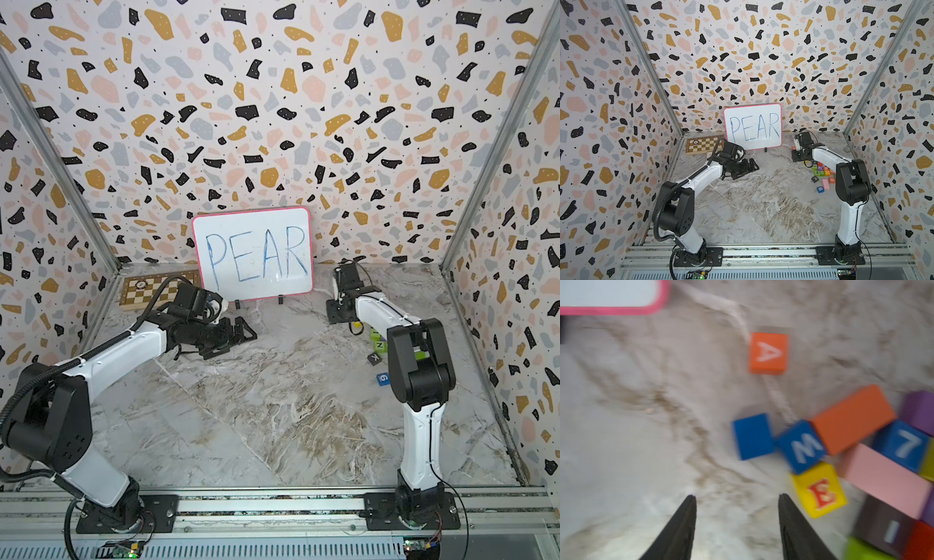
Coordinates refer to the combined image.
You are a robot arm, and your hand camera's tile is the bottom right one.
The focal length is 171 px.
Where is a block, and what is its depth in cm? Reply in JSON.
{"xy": [768, 353], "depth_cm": 13.8}
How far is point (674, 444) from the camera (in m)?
0.146
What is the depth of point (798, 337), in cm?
15.4
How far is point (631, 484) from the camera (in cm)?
14.4
